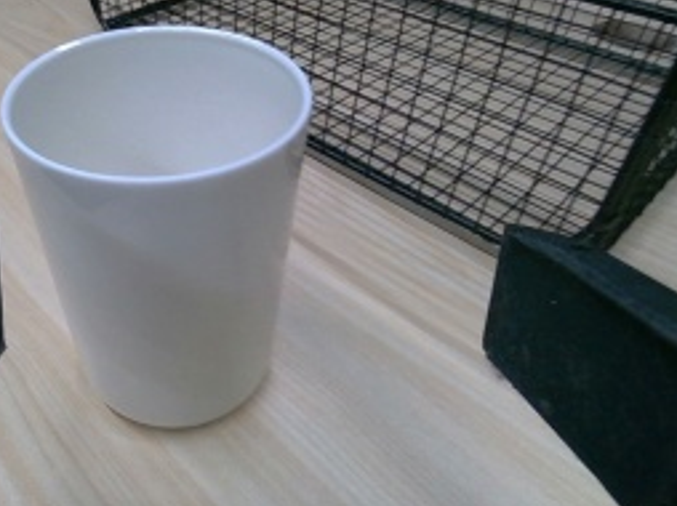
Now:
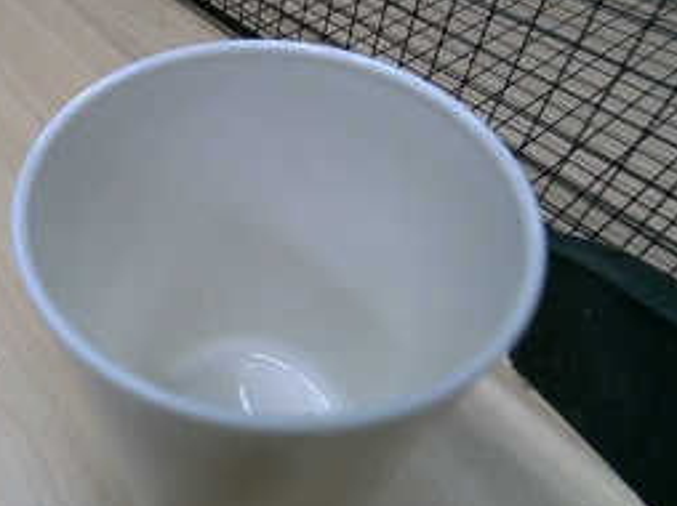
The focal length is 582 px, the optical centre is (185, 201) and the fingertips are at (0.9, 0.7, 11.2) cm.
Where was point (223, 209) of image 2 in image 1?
[148, 151]
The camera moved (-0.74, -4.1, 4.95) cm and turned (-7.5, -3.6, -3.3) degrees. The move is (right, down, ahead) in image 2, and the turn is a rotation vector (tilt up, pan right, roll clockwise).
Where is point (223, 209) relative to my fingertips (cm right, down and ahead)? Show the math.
Same point in image 1: (148, 151)
Lens distortion: small
Corrected for the turn = (148, 151) rotated by (7.5, 3.6, 3.3) degrees = (189, 72)
Shift in y = 72 − 209 = -137 px
Pixels from centre = 72 − 201 = -129 px
Depth = (focal length × move down − pixels from centre × move ahead) ÷ shift = (582 × (-4.1) − (-129) × 4.95) ÷ (-137) = (-2386.2 − (-638.55)) ÷ (-137) = -1747.65 ÷ (-137) = 12.8 cm
Right of the camera = (x − centre x) × depth ÷ focal length = (223 − 185) × 12.8 ÷ 582 = 0.8 cm
Down from the camera = (y − centre y) × depth ÷ focal length = (209 − 201) × 12.8 ÷ 582 = 0.2 cm
From the fingertips = (right, down, depth) − fingertips = (0.8, 0.2, 12.8) − (0.9, 0.7, 11.2) = (-0.1, -0.5, 1.6) cm
Between the fingers? no
